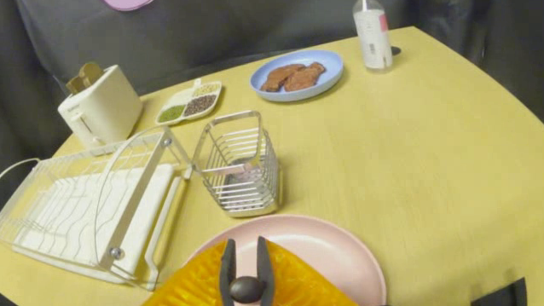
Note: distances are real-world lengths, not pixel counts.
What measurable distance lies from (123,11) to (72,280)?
0.899 meters

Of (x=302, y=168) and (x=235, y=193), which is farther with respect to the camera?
(x=302, y=168)

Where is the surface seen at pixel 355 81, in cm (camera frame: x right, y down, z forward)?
(16.3, -15.4, 50.1)

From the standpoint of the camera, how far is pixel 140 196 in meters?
0.306

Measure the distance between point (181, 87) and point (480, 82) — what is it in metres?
0.749

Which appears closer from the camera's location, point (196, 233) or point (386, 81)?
point (196, 233)

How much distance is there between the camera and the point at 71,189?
1.667ft

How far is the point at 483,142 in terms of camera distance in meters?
0.301

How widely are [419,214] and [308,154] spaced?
0.605 feet

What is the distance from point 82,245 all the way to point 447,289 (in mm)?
502

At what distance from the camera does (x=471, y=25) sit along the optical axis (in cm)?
59.4

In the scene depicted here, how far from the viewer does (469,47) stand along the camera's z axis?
649 mm

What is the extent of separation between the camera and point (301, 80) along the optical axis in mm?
527

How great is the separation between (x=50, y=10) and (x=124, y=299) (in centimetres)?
111.9

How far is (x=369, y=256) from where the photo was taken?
232 mm

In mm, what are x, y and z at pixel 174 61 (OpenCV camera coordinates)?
(-332, -358, 870)

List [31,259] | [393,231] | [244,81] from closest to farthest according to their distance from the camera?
[393,231]
[31,259]
[244,81]

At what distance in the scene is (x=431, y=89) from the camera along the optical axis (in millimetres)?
417

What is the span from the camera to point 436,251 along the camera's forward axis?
228 millimetres

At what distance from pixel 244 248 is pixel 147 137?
0.264 meters

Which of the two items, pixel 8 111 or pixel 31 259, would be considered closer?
pixel 31 259

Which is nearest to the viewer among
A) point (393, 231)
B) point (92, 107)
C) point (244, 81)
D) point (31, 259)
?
point (393, 231)

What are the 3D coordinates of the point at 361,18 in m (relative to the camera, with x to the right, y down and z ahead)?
(0.164, -0.269, 0.423)
